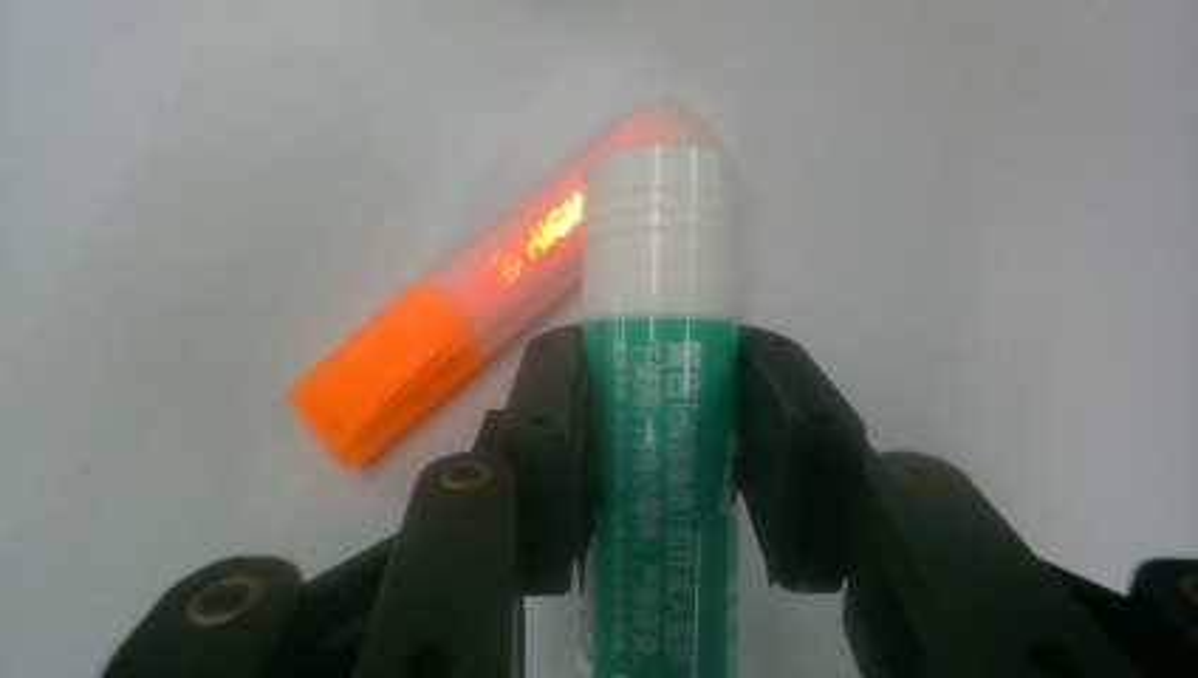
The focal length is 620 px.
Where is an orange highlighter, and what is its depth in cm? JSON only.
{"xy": [385, 377], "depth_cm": 13.7}
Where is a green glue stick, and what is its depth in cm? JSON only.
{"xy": [662, 224], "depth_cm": 9.0}
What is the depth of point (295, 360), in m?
0.152
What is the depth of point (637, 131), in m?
0.155
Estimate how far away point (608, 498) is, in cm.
8.9
